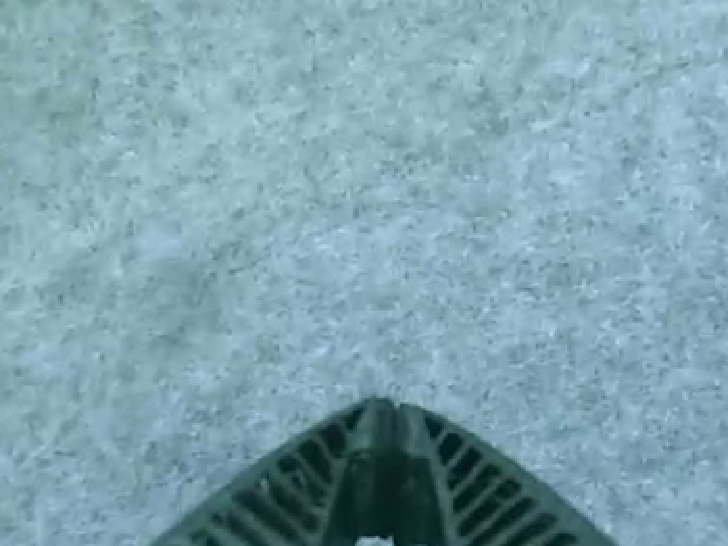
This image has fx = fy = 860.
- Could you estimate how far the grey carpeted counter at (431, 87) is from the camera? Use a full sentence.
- From the look of it, the grey carpeted counter at (431, 87) is 0.210m from the camera.
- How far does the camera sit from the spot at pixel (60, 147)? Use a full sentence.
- The spot at pixel (60, 147) has a depth from the camera of 0.220m.
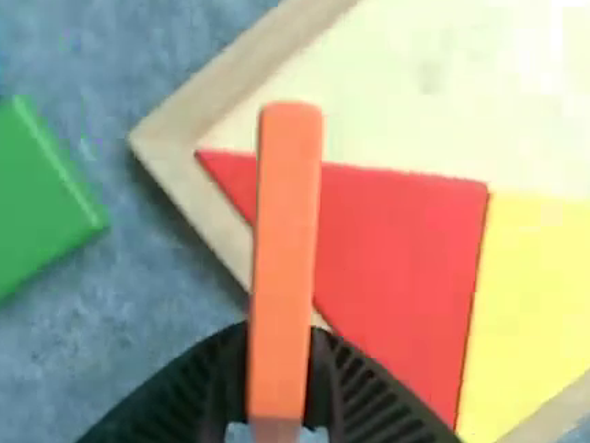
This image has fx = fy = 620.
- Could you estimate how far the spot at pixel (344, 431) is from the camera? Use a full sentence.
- From the look of it, the spot at pixel (344, 431) is 0.097m from the camera.
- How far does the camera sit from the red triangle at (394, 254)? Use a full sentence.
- The red triangle at (394, 254) has a depth from the camera of 0.144m.
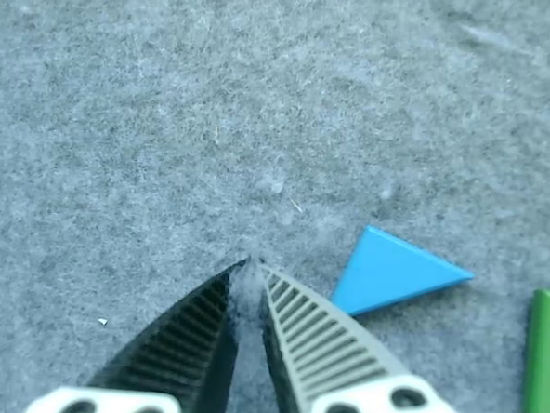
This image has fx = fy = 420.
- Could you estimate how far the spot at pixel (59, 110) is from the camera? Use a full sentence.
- From the look of it, the spot at pixel (59, 110) is 0.170m from the camera.
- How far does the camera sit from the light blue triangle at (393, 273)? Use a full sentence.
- The light blue triangle at (393, 273) has a depth from the camera of 0.125m.
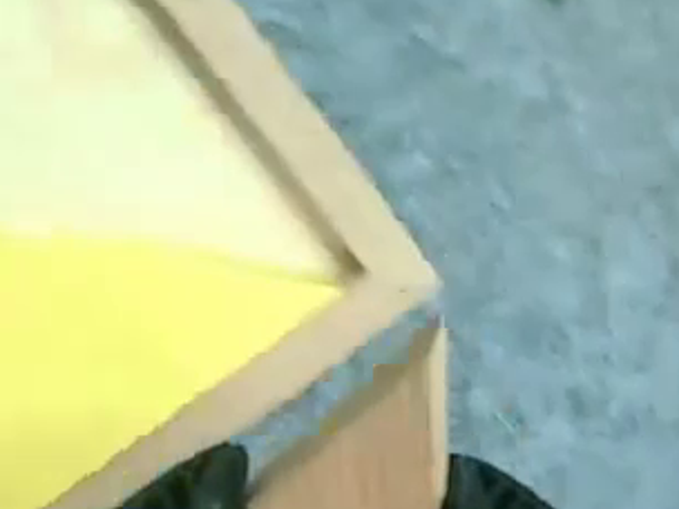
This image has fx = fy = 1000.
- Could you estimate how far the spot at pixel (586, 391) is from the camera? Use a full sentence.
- From the look of it, the spot at pixel (586, 391) is 0.188m from the camera.
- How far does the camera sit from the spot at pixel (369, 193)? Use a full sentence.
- The spot at pixel (369, 193) has a depth from the camera of 0.168m.
